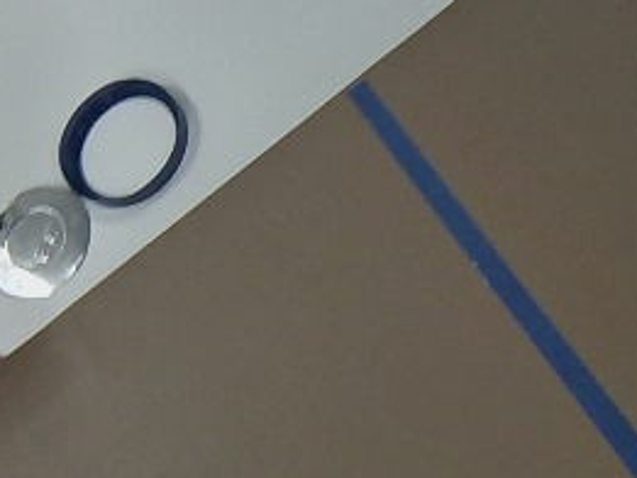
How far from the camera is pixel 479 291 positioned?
42.0cm

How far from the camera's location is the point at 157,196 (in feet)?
2.20

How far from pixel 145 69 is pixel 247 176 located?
255mm

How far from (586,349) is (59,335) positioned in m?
0.23

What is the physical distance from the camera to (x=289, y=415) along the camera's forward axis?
0.43m

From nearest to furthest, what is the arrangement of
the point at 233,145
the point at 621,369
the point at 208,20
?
the point at 621,369, the point at 233,145, the point at 208,20

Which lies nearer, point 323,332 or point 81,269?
point 323,332

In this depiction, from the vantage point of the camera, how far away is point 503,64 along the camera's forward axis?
0.45 metres

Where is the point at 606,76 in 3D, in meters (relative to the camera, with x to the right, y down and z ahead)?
(0.110, -0.062, 0.432)

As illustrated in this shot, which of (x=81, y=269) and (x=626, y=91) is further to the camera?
(x=81, y=269)

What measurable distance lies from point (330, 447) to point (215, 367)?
62mm

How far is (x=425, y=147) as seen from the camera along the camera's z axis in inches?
17.82

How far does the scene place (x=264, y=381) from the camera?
445mm

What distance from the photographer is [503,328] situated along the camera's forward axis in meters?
0.41

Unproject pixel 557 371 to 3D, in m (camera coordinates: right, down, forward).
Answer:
(0.085, 0.047, 0.395)

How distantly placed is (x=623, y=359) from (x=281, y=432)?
0.13m

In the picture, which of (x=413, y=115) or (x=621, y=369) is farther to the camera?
(x=413, y=115)

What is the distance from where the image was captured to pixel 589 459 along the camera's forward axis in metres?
0.38

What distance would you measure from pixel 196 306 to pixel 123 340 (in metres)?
0.04

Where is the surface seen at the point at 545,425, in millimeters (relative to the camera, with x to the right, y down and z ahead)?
(80, 65, 390)

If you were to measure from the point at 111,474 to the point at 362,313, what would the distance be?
0.12m

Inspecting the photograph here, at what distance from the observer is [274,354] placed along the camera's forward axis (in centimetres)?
44.7

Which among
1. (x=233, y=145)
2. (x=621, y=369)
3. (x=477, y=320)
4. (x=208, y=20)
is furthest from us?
(x=208, y=20)
